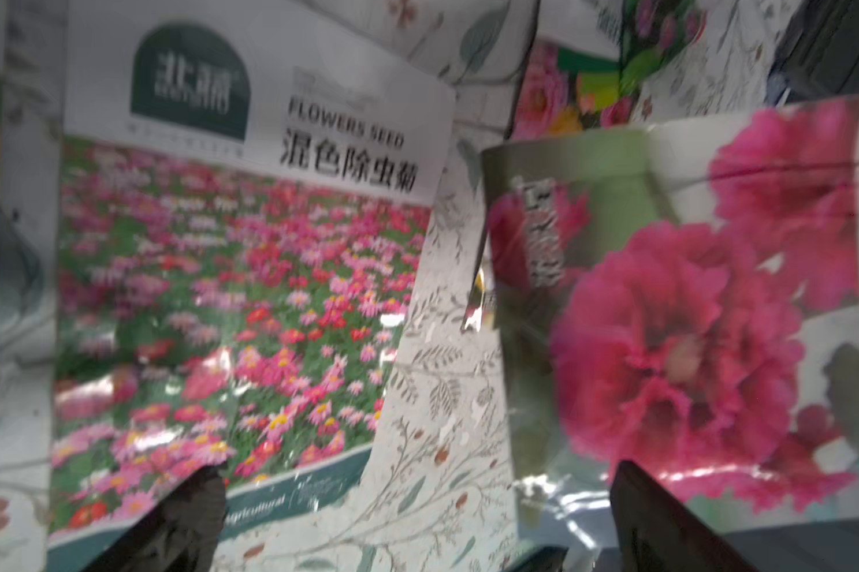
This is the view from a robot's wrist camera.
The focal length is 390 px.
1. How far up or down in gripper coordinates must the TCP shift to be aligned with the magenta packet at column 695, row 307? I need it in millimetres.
Up by 33mm.
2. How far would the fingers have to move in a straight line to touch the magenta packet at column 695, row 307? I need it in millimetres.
85mm.
